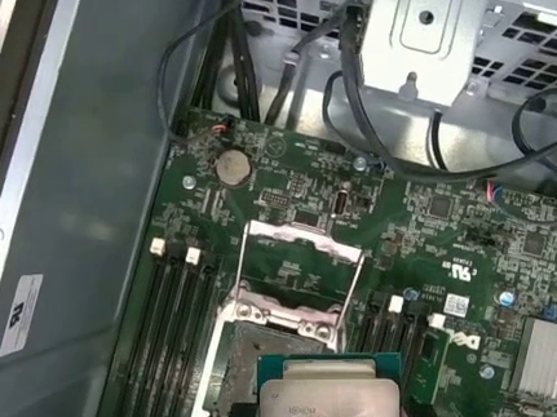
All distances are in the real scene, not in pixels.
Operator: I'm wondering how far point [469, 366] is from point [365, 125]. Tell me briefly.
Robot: Straight-line distance, point [365, 125] to point [469, 366]: 152 millimetres.
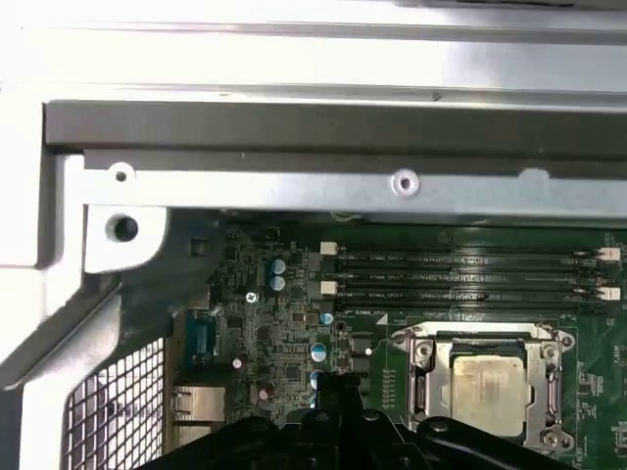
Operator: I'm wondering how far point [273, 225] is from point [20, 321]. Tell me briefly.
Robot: Straight-line distance, point [20, 321] to point [273, 225]: 152 millimetres.
